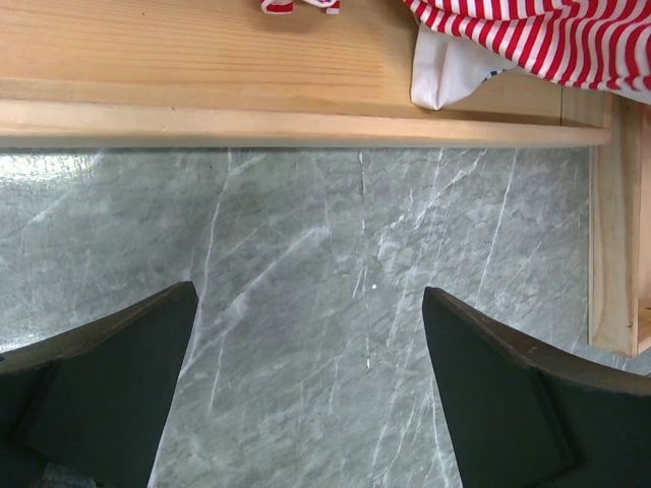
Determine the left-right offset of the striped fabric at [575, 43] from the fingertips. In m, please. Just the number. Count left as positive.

-0.163

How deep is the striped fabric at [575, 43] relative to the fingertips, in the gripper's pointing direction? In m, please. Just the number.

0.179

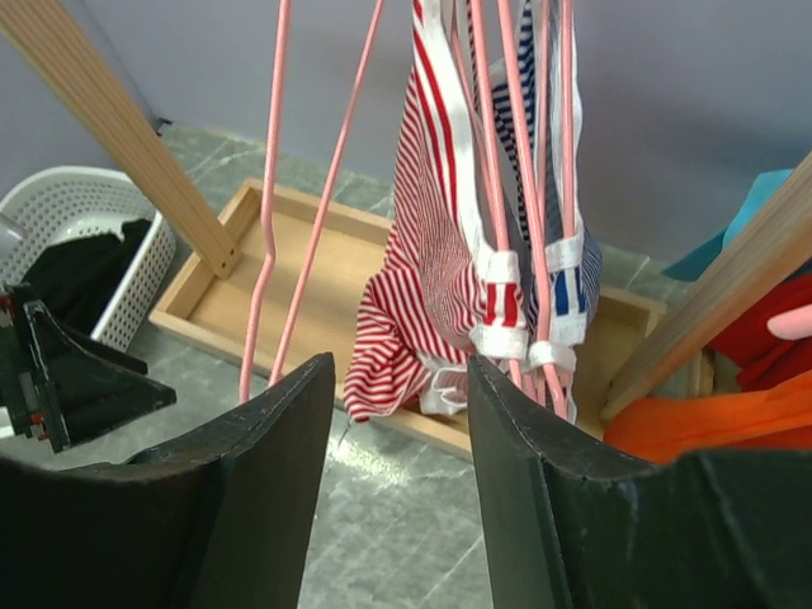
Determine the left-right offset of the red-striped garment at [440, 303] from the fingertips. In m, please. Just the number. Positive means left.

-0.022

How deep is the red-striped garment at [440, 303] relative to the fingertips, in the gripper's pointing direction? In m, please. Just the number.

0.148

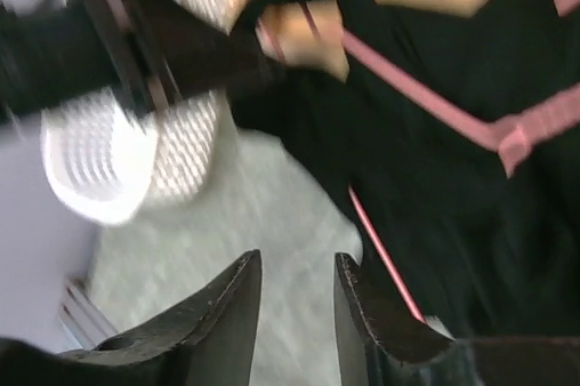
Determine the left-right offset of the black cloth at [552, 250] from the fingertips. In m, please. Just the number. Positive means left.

-0.129

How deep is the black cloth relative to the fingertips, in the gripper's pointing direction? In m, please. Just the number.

0.050

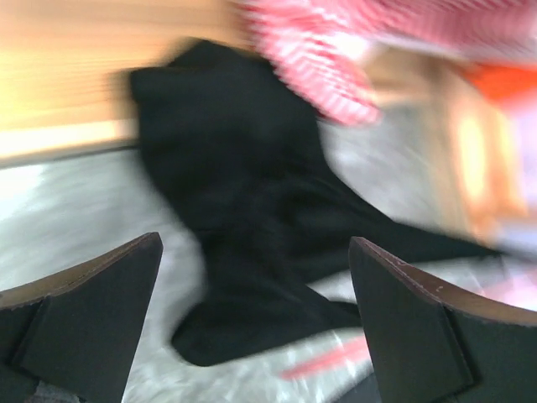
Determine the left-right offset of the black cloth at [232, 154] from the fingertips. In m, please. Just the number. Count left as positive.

+0.028

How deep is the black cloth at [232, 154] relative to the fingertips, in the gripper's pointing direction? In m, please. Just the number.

0.143

